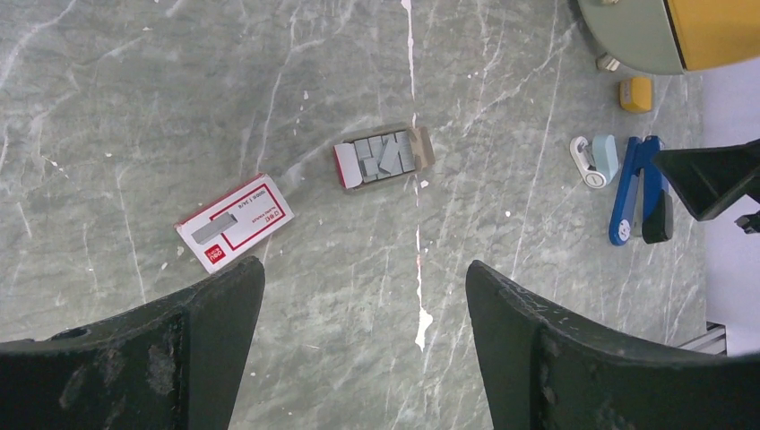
Set the gripper width for the small red-and-white cardboard box near x=249, y=212: how wide is it? Use a full sentence. The real-world width of the small red-and-white cardboard box near x=249, y=212 is close to 38 mm.
Depth estimate for the blue stapler, please. Use a full sentence. The image puts the blue stapler at a depth of 512 mm.
how long the small red-and-white cardboard box near x=249, y=212 in real life
Use a full sentence. The object referred to as the small red-and-white cardboard box near x=249, y=212 is roughly 68 mm long.
How long would a straight line from the small red-and-white cardboard box near x=249, y=212 to the blue stapler near x=640, y=172 be? Use a full sentence. The distance from the small red-and-white cardboard box near x=249, y=212 to the blue stapler near x=640, y=172 is 507 mm.
